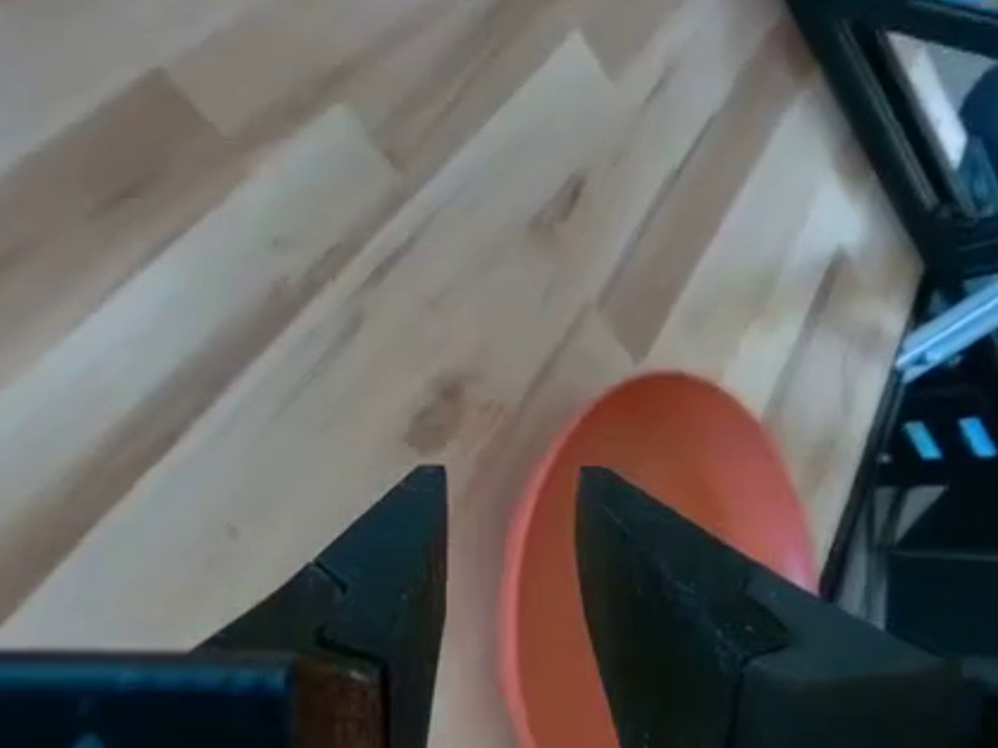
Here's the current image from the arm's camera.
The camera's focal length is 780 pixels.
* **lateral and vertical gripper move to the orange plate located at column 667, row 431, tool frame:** right by 8.8 cm and down by 9.3 cm
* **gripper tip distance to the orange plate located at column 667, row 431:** 26.1 cm
